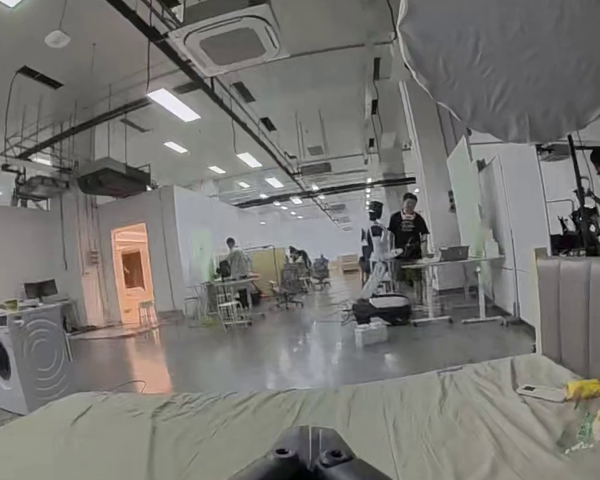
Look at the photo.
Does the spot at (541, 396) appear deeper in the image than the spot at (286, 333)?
No.
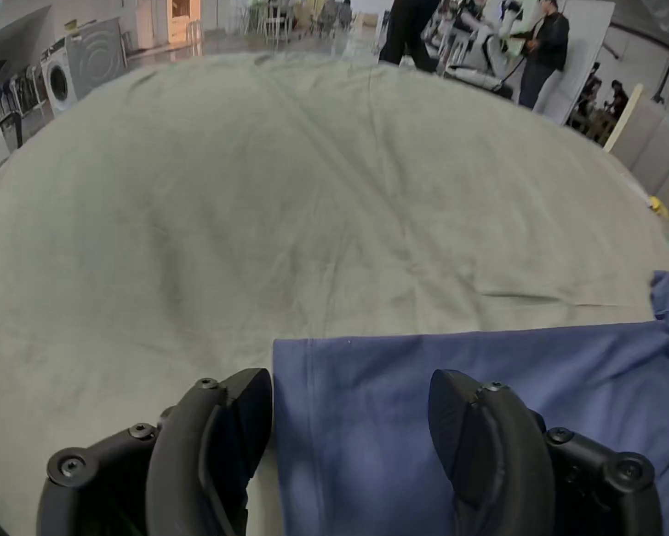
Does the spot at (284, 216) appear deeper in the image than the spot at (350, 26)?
No.
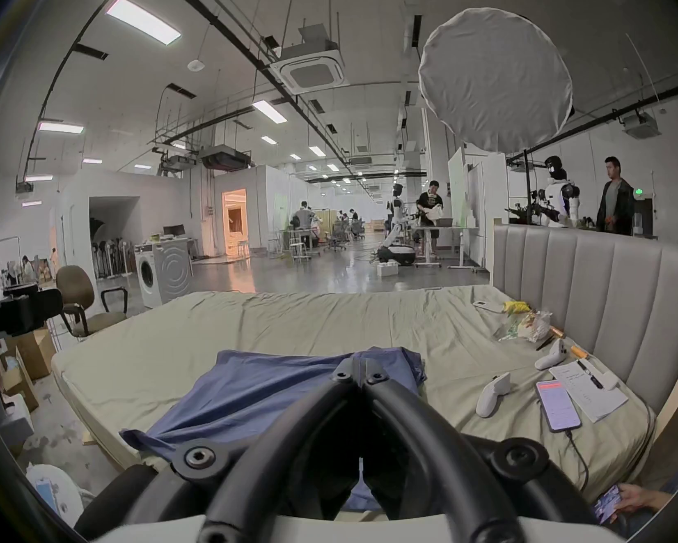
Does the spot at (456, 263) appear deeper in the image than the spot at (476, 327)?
Yes.
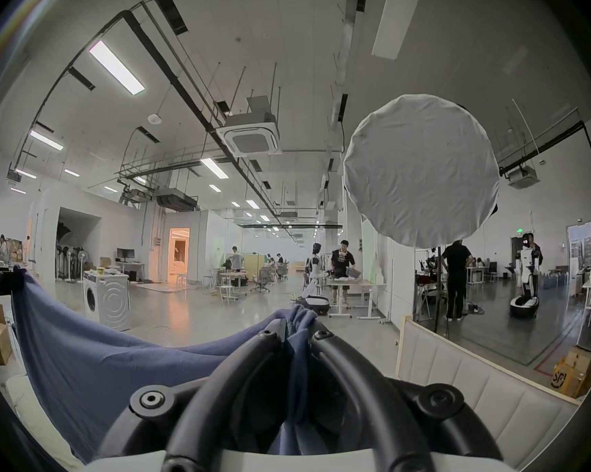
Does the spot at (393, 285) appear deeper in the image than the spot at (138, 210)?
No.
